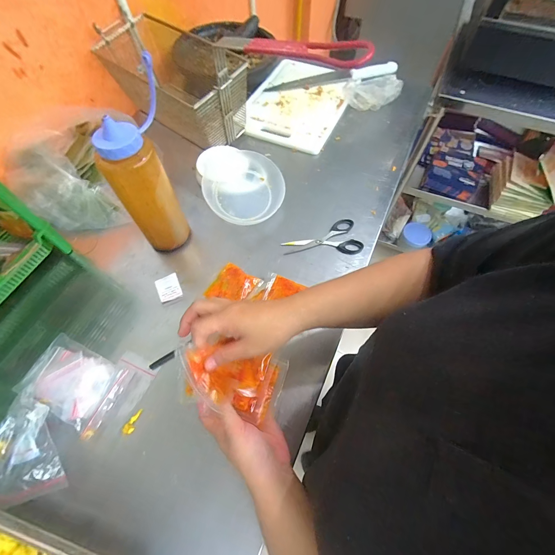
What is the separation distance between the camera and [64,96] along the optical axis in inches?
25.08

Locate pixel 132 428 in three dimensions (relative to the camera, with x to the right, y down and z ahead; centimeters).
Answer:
(-20.7, 21.6, 40.8)

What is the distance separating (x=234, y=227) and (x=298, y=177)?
18.9 cm

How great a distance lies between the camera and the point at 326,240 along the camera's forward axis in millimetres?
562

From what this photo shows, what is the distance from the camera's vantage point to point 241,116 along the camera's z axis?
72.1 cm

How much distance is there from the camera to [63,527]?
380 millimetres

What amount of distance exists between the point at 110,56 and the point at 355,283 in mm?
756

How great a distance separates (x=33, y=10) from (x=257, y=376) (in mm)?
755

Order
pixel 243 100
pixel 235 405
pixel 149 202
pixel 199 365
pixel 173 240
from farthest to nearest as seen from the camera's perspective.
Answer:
1. pixel 243 100
2. pixel 173 240
3. pixel 149 202
4. pixel 235 405
5. pixel 199 365

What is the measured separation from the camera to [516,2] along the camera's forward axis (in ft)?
2.292

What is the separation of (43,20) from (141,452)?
0.780 metres

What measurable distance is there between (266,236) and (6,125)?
22.43 inches

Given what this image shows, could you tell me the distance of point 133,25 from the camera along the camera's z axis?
2.185 ft

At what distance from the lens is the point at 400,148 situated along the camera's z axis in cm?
69.6

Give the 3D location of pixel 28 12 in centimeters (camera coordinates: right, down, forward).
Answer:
(-45.0, -47.7, 51.4)

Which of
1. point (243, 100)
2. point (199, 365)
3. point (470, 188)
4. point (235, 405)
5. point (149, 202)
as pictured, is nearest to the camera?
point (199, 365)

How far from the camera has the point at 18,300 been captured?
527 mm

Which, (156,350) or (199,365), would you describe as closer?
(199,365)

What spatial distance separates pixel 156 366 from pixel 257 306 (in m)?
0.243

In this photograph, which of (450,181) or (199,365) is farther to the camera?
(450,181)

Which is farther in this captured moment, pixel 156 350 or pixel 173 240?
pixel 173 240

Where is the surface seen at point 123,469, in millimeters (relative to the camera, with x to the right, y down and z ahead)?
(-210, 262, 389)

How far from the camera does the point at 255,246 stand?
0.552m
